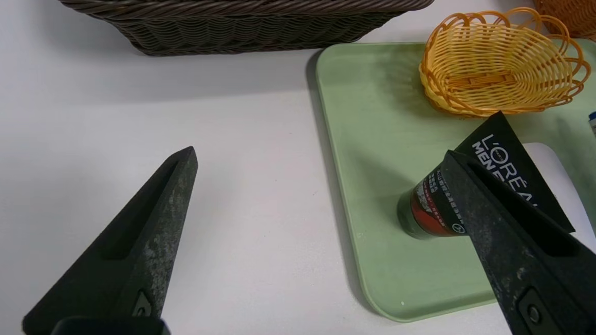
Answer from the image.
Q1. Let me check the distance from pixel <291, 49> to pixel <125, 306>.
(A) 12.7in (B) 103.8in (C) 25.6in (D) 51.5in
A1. A

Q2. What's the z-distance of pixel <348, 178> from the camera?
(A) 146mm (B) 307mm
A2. B

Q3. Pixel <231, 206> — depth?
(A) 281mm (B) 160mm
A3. A

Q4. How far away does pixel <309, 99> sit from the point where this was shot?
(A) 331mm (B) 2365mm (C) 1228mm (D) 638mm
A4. A

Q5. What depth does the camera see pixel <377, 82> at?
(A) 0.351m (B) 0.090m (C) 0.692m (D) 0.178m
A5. A

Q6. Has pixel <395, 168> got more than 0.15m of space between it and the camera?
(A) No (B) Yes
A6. B

